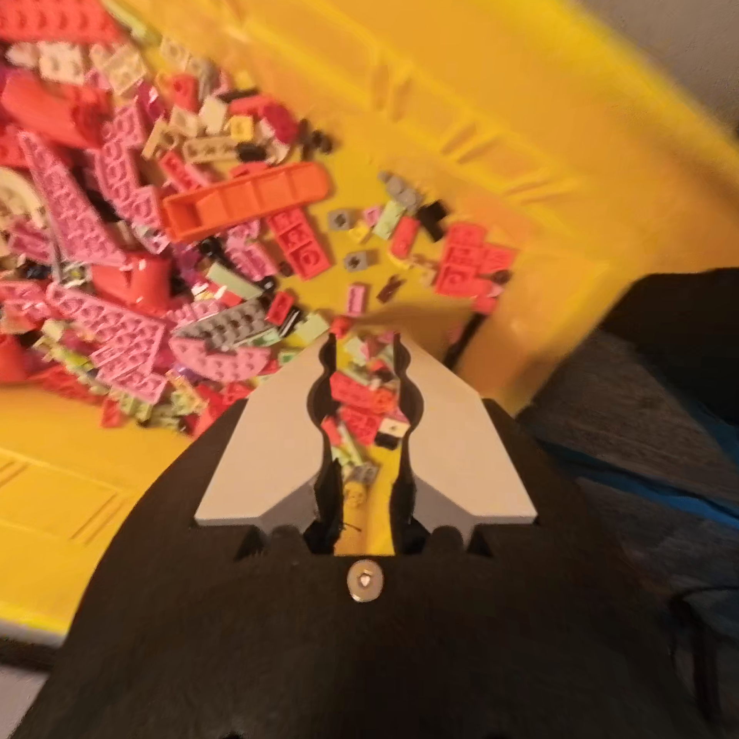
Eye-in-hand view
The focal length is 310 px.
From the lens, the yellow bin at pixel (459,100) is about 68 mm away.
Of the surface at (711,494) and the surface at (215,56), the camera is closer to the surface at (215,56).
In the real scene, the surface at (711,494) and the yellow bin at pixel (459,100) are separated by 1624 mm, point to point.
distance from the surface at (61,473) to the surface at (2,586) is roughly 49 mm
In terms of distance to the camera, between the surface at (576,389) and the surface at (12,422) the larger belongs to the surface at (576,389).
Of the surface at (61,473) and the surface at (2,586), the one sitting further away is the surface at (61,473).
